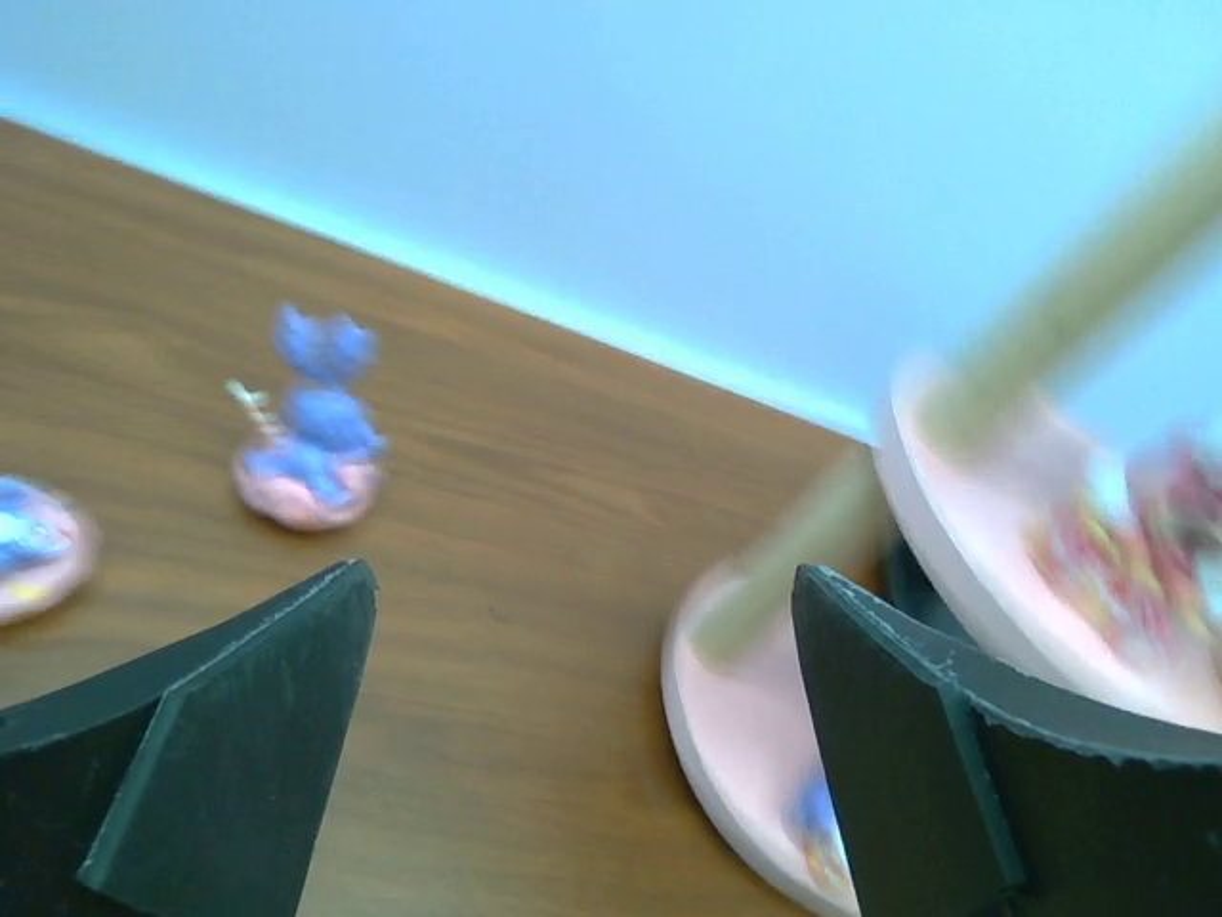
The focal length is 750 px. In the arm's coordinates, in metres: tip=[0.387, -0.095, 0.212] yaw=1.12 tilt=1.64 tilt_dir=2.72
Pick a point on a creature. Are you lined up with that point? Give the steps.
Creature: at (319, 434)
Where the gripper would land if lowered straight down: (369, 876)
Error right in the picture ≈ -0.070 m
Error up in the picture ≈ 0.165 m
Picture right, in the arm's axes = (cos(yaw), sin(yaw)) = (cos(1.12), sin(1.12)) = (0.436, 0.900)
Picture up, in the arm's axes = (-sin(yaw), cos(yaw)) = (-0.900, 0.436)
Move = error right × picture right + error up × picture up = -0.070 × (0.436, 0.900) + 0.165 × (-0.900, 0.436) = (-0.179, 0.009) m
New position = tip + move = (0.387, -0.095) + (-0.179, 0.009) = (0.208, -0.086) m
Length of the move = √((-0.179)² + 0.009²) = 0.179 m
Lined up (within 0.02 m)? 0.179 ≥ 0.02, so no
